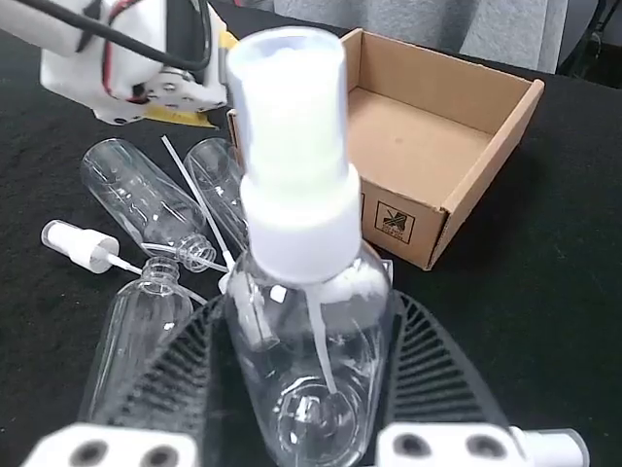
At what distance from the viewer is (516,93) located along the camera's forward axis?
0.304 metres

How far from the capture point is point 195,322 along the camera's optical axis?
111mm

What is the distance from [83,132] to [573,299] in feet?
1.150

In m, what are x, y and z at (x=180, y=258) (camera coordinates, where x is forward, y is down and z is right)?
(0.248, 0.017, -0.070)

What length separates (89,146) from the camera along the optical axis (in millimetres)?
331

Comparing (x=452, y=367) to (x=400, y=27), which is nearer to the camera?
(x=452, y=367)

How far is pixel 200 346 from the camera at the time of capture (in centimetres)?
10.5

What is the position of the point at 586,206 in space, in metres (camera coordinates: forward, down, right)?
(0.280, -0.013, 0.177)

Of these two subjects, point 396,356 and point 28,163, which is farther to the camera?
point 28,163

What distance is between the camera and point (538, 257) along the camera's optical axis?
256mm

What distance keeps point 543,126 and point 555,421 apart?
218mm

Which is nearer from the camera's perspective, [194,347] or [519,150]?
[194,347]

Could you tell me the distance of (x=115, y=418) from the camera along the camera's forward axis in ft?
0.275

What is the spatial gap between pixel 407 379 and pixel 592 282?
0.671ft

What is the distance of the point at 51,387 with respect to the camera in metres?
0.219

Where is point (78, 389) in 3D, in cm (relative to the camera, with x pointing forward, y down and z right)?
(21.8, 8.0, -11.2)

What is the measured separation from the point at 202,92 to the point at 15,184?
0.683 ft

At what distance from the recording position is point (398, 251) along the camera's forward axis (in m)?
0.259

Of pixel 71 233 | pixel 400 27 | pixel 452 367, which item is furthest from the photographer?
pixel 400 27

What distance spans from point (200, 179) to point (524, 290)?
0.656 feet

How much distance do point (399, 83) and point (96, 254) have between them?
0.257m

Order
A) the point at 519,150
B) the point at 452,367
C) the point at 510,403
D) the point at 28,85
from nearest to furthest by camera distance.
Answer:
the point at 452,367, the point at 510,403, the point at 519,150, the point at 28,85

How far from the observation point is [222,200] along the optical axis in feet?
0.887
